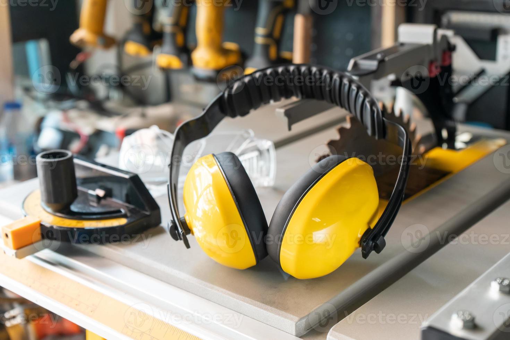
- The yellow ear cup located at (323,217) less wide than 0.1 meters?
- yes
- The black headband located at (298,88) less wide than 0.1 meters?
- no
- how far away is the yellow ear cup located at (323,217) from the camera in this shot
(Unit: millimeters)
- roughly 642 millimeters
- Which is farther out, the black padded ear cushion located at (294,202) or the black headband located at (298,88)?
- the black headband
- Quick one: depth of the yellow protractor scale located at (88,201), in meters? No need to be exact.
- roughly 0.80 meters
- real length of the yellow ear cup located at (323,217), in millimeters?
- roughly 101 millimeters
